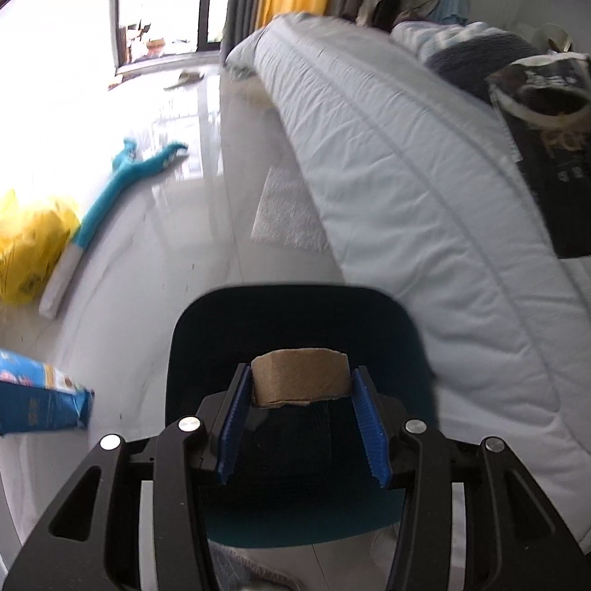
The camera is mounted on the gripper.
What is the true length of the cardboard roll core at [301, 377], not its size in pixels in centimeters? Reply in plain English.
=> Looks like 3.8 cm.
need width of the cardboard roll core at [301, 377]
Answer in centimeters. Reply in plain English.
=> My estimate is 2.1 cm.
